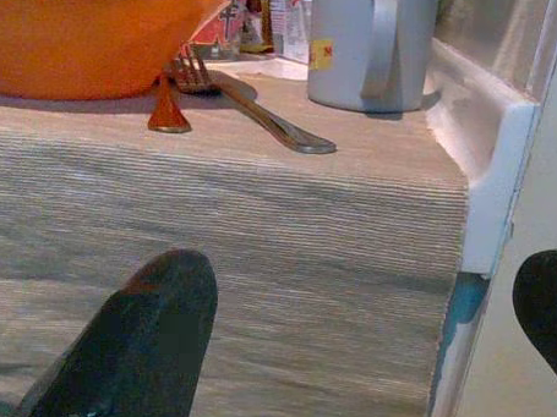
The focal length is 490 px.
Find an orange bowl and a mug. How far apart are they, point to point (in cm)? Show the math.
Orange bowl: at (43, 37), depth ≈ 20.9 cm
Mug: at (372, 12), depth ≈ 26.5 cm
Offset across the image ≈ 15.0 cm
Depth offset = 26.5 - 20.9 = 5.6 cm
Straight-line distance = √(offset across the image² + depth offset²) = √(15.0² + 5.6²) = 16.0 cm
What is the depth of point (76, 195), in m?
0.197
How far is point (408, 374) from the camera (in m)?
0.217
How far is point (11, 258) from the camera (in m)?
0.215
